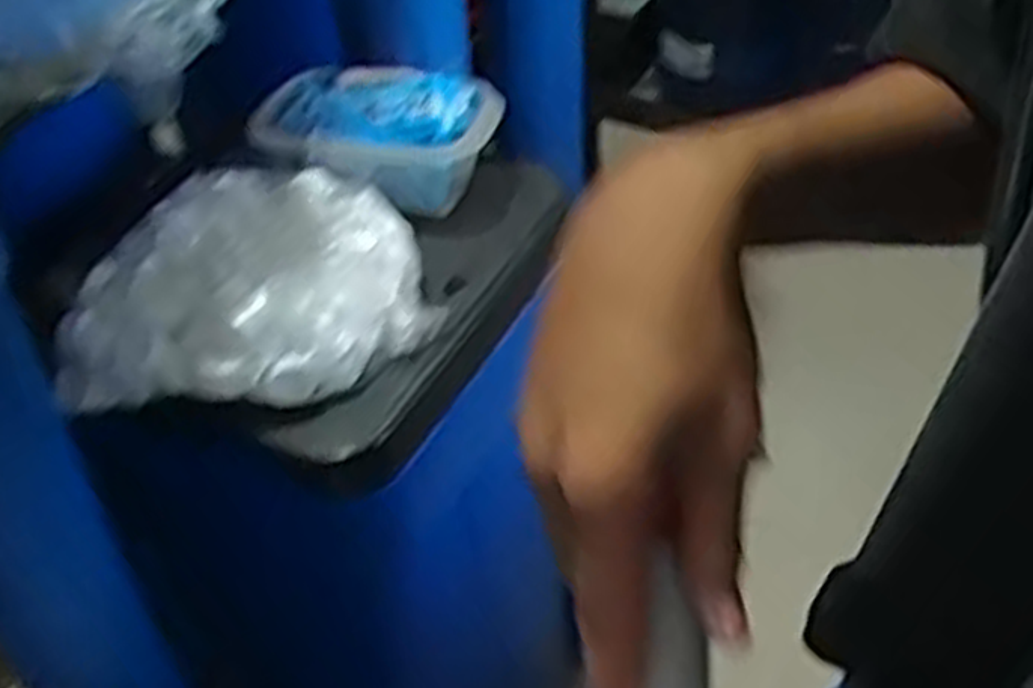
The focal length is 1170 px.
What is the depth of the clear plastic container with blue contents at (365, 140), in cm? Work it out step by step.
Edge pixels: (266, 98), (469, 184)
Physical span ≈ 17.2 cm
Apparent span = √((469 - 266)² + (184 - 98)²) = 220 px
Depth = focal length · physical span / apparent span = 1170 · 17.2 / 220 = 91.5 cm
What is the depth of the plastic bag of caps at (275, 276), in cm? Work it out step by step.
Edge pixels: (57, 327), (446, 317)
Physical span ≈ 26.5 cm
Apparent span = √((446 - 57)² + (327 - 317)²) = 389 px
Depth = focal length · physical span / apparent span = 1170 · 26.5 / 389 = 79.7 cm
